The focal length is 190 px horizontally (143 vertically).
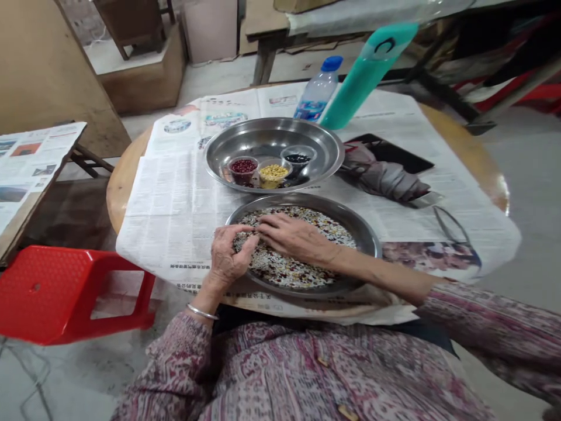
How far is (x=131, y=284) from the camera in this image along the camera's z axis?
0.70 metres

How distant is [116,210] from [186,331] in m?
0.38

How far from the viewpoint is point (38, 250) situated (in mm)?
309

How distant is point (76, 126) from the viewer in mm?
584

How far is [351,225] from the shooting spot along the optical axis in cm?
44.1

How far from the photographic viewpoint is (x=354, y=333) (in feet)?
1.41

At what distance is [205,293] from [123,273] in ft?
2.59

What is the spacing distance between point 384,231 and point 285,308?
26.9 centimetres

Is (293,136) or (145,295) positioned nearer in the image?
(293,136)

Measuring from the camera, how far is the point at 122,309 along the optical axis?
0.64m

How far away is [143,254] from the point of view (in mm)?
326

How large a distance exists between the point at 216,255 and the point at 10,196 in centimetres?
87.6

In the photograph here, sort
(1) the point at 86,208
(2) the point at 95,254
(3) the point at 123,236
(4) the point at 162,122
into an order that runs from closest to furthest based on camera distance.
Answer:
(3) the point at 123,236
(2) the point at 95,254
(4) the point at 162,122
(1) the point at 86,208

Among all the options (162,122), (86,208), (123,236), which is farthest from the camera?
(86,208)

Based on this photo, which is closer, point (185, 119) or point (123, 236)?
point (123, 236)

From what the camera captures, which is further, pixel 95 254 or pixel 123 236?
pixel 95 254

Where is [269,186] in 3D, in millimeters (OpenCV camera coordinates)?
(-25, -71, 455)

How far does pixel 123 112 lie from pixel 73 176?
1.01 meters

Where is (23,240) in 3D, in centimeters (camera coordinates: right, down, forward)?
(-94.8, 16.0, 37.7)

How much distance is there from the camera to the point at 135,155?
471mm

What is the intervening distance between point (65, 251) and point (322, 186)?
0.73m

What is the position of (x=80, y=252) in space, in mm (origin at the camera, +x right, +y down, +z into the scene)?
(-536, 165, 349)

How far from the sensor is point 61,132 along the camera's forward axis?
0.55 m
